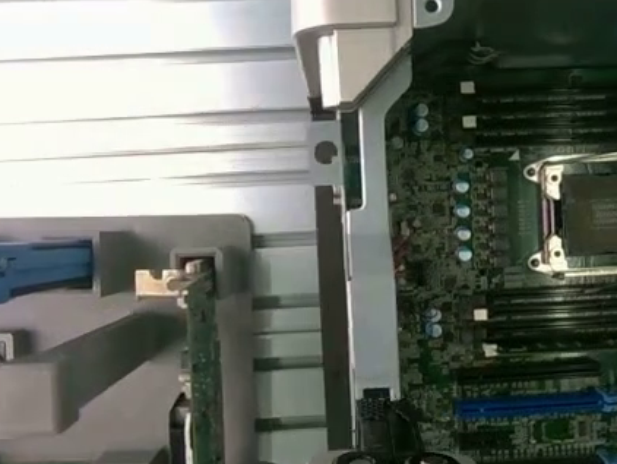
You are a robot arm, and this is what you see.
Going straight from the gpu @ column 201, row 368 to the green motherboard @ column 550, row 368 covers 8.3 in.
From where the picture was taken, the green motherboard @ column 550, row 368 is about 13.6 in away.
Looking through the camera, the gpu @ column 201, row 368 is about 12.1 in away.
